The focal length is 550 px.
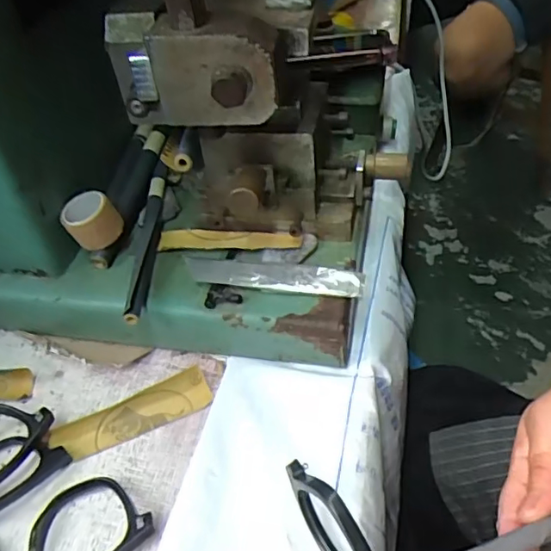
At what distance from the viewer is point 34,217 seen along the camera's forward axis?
0.343m

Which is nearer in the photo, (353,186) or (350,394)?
(350,394)

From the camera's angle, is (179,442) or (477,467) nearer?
(179,442)

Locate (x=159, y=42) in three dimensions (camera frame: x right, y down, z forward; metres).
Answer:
(-0.056, -0.112, 0.267)

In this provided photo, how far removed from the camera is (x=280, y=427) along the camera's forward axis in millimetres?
320

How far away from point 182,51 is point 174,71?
1.3 centimetres

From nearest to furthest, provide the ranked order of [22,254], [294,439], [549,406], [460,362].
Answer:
1. [549,406]
2. [294,439]
3. [22,254]
4. [460,362]

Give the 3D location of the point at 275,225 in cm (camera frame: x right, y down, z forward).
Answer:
(0.0, -3.4, 37.8)

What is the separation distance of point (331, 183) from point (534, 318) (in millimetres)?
1107

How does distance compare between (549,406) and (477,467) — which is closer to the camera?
(549,406)

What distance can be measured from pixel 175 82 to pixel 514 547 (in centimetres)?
27.7

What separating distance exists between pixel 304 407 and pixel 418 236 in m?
1.274

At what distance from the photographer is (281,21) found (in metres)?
0.293

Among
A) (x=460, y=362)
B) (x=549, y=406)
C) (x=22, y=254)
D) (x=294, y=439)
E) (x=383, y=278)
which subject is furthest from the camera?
(x=460, y=362)

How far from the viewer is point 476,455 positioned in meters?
0.477

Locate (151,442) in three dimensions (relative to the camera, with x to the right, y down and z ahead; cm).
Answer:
(-7.3, 9.9, 32.8)

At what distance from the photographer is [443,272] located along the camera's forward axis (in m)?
1.435

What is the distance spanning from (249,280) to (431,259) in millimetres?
1206

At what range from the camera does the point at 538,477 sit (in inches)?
10.45

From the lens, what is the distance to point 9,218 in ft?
1.110

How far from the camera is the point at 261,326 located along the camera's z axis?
337 mm

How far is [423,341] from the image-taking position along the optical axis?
1245mm

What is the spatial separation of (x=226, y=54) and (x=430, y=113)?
1961 millimetres
